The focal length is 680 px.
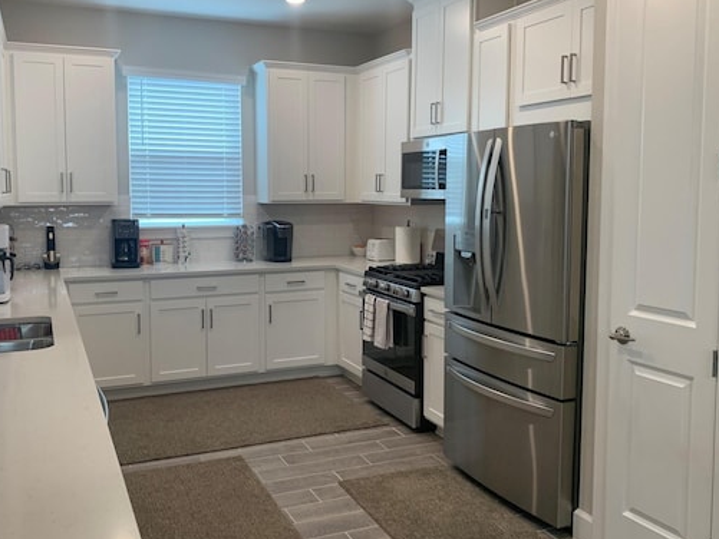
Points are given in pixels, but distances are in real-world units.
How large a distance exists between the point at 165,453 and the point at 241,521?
3.04ft

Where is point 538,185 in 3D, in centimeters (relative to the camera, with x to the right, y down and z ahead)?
(76, -36, 294)

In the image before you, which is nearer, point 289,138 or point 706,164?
point 706,164

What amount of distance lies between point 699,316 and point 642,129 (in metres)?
0.70

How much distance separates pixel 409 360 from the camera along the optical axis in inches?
164

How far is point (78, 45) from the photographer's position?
4832 millimetres

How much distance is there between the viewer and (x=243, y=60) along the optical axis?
5405 millimetres

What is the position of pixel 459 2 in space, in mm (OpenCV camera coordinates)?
(594, -1586, 4043)

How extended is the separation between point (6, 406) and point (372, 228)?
4.43m

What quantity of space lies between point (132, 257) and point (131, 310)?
471mm

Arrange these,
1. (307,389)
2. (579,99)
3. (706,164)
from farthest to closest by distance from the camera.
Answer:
(307,389), (579,99), (706,164)

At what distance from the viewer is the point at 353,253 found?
19.3ft

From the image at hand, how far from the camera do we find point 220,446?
3.94 metres

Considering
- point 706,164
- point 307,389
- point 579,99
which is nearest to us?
point 706,164

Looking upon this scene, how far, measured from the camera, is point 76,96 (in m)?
4.62

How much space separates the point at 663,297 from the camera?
8.23 ft

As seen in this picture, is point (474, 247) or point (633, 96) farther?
point (474, 247)

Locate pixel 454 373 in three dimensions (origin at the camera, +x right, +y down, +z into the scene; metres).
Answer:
(0.48, 0.53, 3.57)

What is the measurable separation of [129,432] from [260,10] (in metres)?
3.08

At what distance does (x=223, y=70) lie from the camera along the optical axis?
5345 mm

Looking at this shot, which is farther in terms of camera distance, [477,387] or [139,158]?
[139,158]

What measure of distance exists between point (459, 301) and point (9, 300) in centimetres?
231

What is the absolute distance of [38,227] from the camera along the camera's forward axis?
16.0ft
